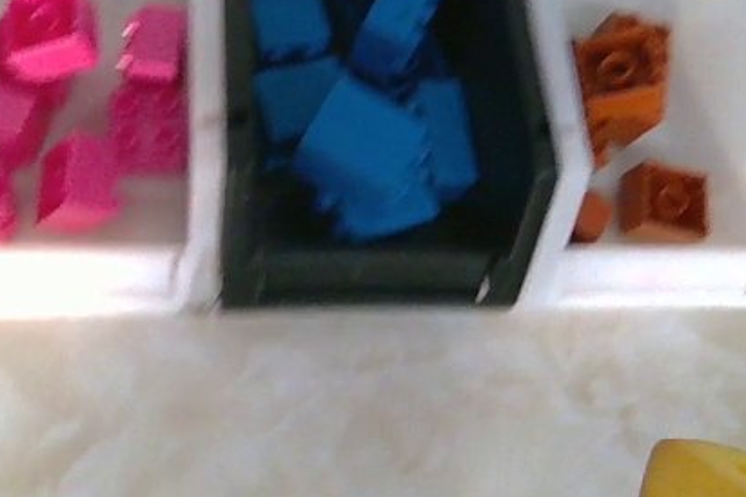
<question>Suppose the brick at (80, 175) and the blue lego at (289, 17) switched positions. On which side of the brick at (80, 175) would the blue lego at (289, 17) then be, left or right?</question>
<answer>left</answer>
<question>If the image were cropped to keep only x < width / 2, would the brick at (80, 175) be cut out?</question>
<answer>no</answer>
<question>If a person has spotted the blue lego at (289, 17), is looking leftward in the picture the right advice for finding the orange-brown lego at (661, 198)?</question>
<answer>no</answer>
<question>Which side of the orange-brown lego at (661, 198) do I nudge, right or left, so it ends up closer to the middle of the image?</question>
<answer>right</answer>
